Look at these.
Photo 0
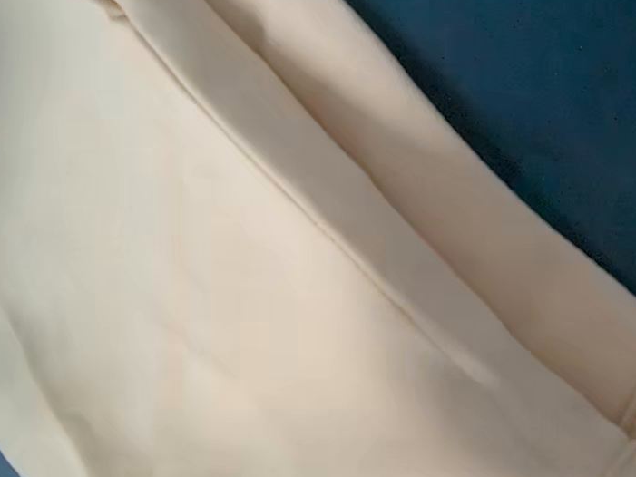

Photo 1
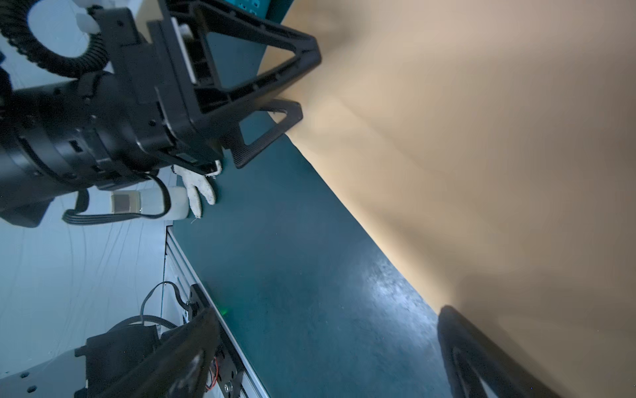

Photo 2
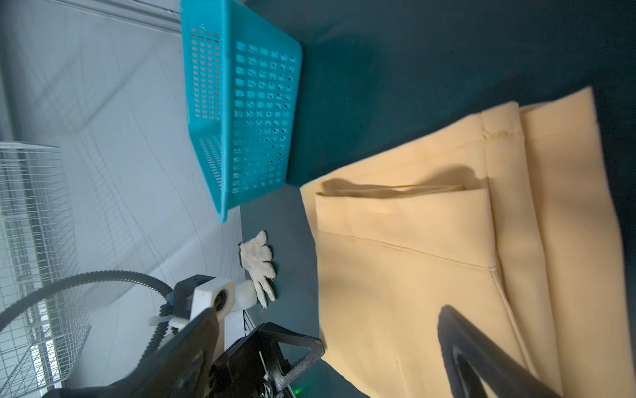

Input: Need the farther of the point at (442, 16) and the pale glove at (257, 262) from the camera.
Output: The pale glove at (257, 262)
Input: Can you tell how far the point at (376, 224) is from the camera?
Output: 191 mm
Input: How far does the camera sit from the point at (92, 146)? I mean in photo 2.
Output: 472 mm
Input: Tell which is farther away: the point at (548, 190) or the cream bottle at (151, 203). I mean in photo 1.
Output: The cream bottle at (151, 203)
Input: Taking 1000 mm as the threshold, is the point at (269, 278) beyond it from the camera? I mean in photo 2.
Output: No
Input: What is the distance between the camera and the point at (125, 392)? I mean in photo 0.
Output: 229 mm
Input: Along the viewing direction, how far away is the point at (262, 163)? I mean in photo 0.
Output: 148 mm
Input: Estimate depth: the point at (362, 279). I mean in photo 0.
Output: 134 mm
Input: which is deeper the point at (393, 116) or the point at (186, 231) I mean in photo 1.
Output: The point at (186, 231)
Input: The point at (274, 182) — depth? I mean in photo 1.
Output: 254 mm
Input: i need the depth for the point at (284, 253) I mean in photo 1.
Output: 244 mm
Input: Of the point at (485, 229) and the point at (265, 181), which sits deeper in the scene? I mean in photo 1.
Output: The point at (265, 181)
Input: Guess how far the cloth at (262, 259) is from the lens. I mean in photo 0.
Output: 159 mm
